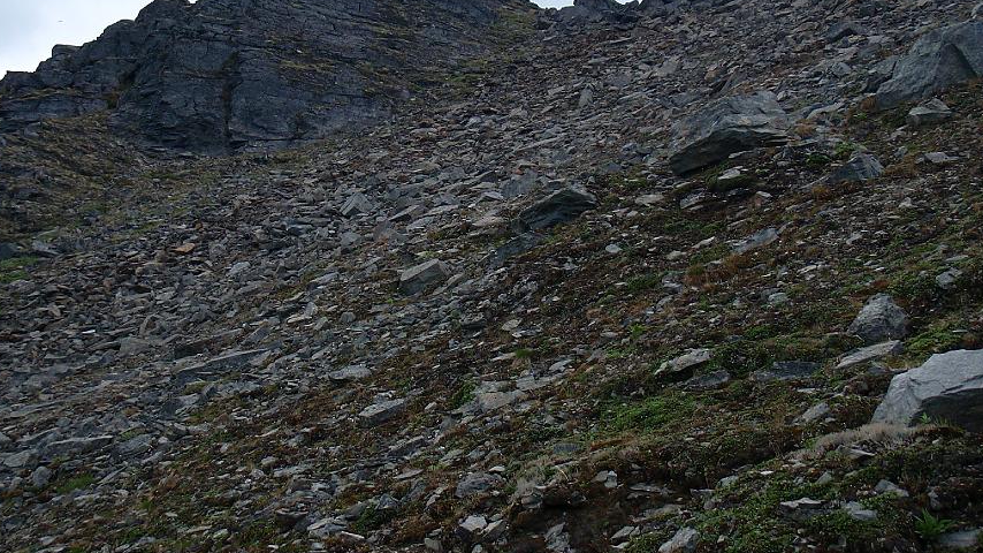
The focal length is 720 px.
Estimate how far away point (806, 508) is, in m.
5.129
